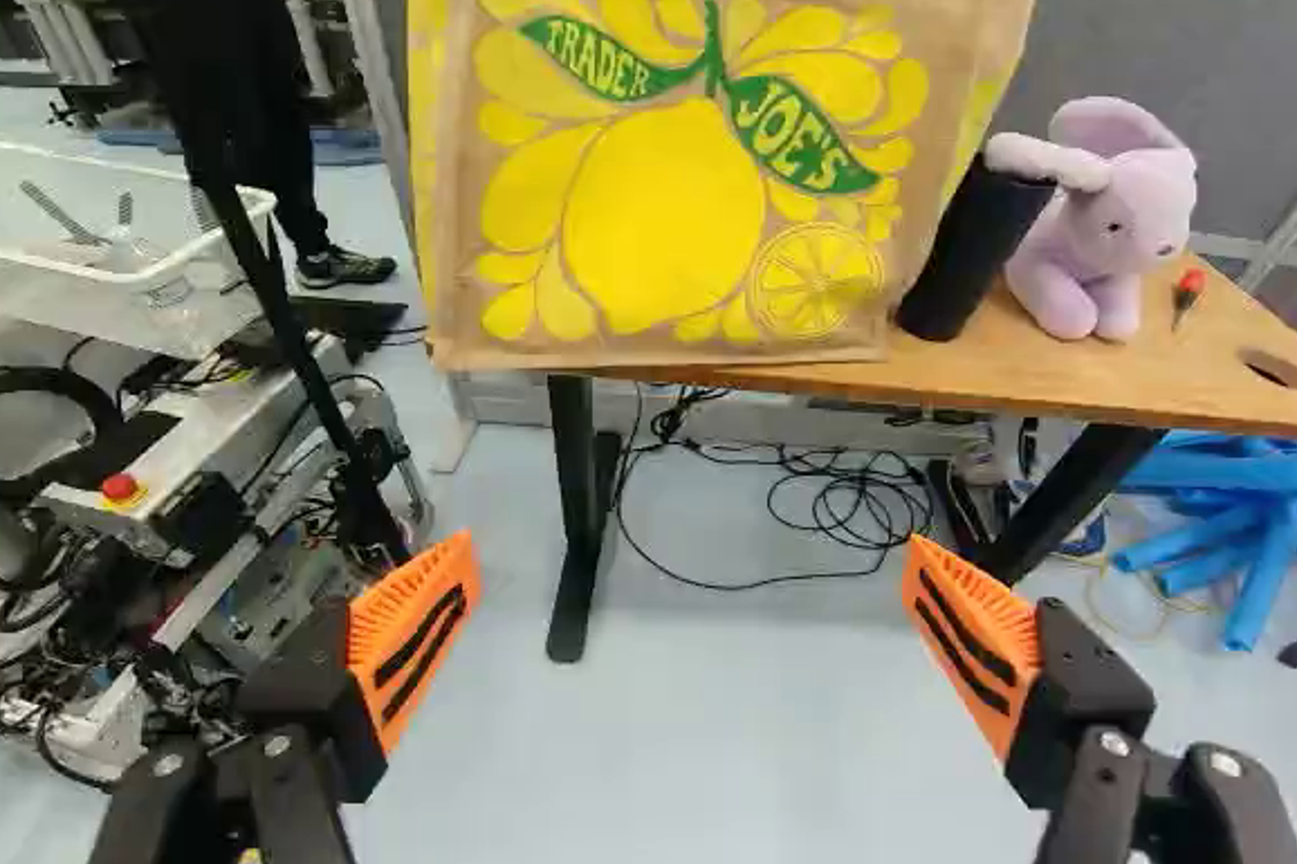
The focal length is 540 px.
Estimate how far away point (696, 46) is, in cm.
41.5
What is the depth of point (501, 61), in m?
0.364
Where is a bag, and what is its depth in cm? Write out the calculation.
Position in the image: (692, 160)
Edges: (411, 123), (988, 123)
Size in the image = 988 − 411 = 577 px
True size ≈ 43.6 cm
Distance from the camera = focal length × true size ÷ size in the image = 540 × 43.6 ÷ 577 = 40.8 cm
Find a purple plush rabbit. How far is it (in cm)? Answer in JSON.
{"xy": [1116, 227], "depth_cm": 54.3}
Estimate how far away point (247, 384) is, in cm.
69.8
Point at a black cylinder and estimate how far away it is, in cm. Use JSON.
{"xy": [979, 250], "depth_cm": 51.2}
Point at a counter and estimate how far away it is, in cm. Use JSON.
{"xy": [1206, 387], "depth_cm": 57.0}
